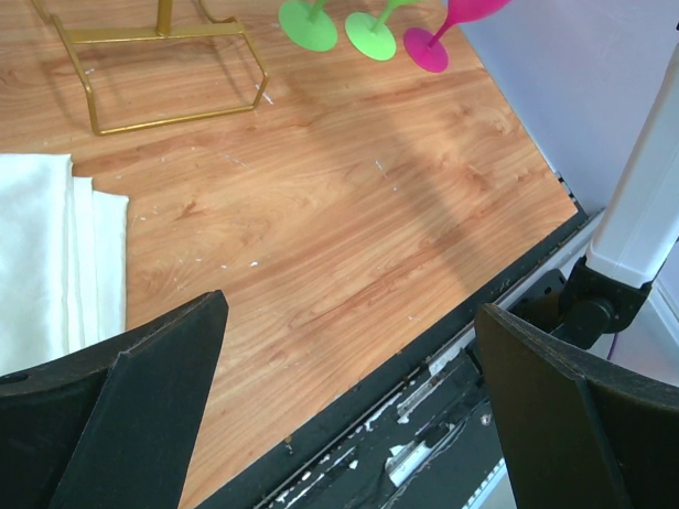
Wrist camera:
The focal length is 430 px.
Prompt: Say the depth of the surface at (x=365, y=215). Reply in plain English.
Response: The z-distance from the camera to the surface at (x=365, y=215) is 0.450 m.

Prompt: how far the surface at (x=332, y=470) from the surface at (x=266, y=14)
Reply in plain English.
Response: The straight-line distance between the surface at (x=332, y=470) and the surface at (x=266, y=14) is 0.474 m.

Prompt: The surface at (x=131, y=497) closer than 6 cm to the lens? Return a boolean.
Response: false

